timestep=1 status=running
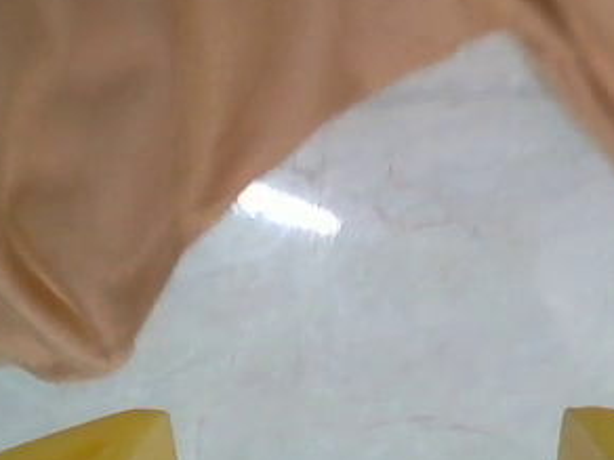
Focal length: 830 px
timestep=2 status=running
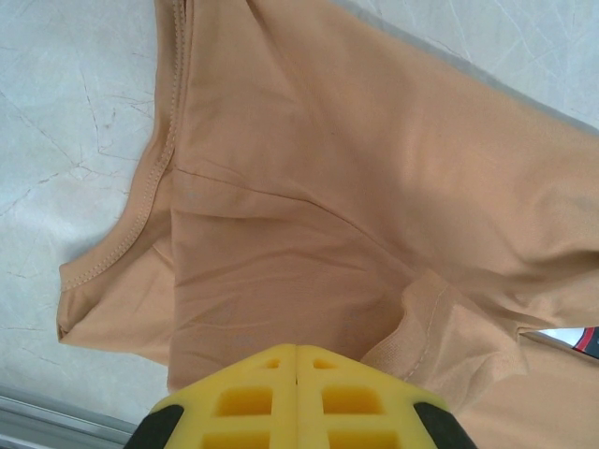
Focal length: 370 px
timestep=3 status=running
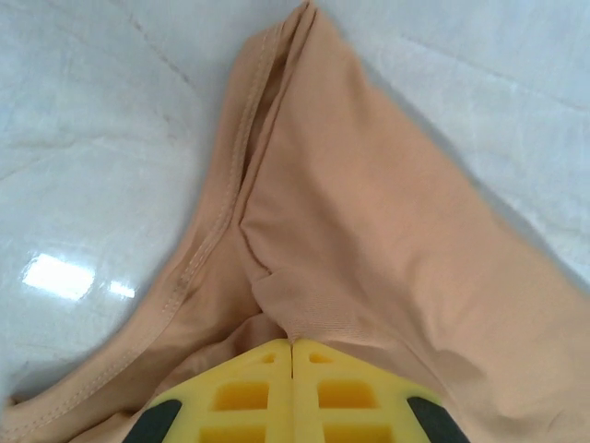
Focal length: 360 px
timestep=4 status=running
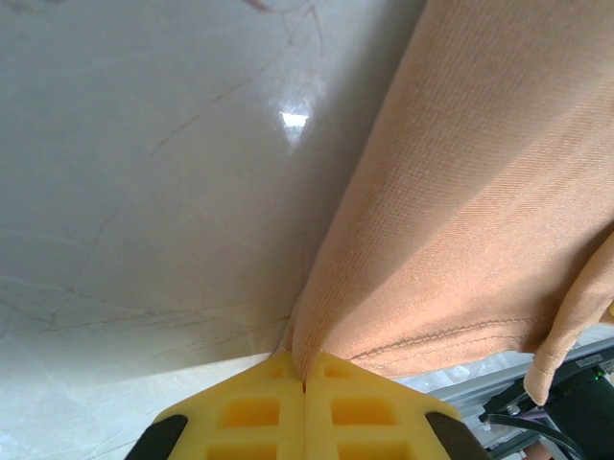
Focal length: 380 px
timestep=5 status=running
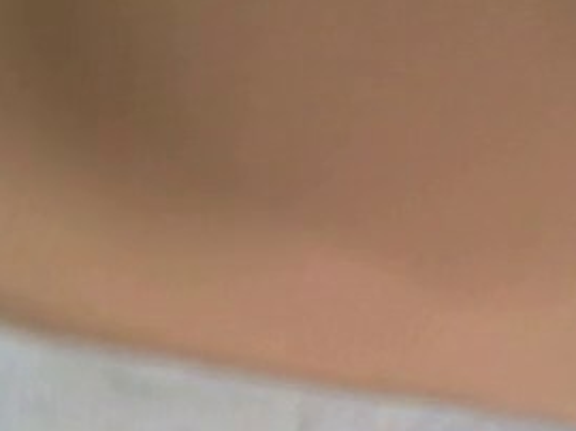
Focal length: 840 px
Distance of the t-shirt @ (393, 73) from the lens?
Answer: 0.162 m
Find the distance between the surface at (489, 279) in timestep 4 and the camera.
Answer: 0.112 m
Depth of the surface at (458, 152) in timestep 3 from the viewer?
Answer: 0.157 m
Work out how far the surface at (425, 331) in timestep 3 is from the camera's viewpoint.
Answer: 0.168 m
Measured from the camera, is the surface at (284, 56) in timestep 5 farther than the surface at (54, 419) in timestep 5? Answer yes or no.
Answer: no
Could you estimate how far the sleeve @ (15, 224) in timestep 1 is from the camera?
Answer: 0.163 m
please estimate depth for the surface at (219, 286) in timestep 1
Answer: 0.197 m
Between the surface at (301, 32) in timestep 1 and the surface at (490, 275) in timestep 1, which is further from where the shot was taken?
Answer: the surface at (490, 275) in timestep 1
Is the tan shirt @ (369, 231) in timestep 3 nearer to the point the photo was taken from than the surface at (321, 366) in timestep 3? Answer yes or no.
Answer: no
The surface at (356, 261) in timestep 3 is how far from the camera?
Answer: 0.149 m
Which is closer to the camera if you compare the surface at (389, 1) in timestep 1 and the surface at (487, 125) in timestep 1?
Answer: the surface at (389, 1) in timestep 1
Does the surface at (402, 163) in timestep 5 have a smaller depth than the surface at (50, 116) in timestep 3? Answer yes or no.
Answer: no
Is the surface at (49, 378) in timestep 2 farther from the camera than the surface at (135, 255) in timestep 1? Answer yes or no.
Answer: yes
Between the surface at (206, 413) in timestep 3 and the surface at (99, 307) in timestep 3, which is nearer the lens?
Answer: the surface at (206, 413) in timestep 3
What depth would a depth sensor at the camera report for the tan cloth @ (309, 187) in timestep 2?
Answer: 0.194 m
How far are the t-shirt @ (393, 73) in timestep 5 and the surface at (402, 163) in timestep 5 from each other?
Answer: 0.022 m
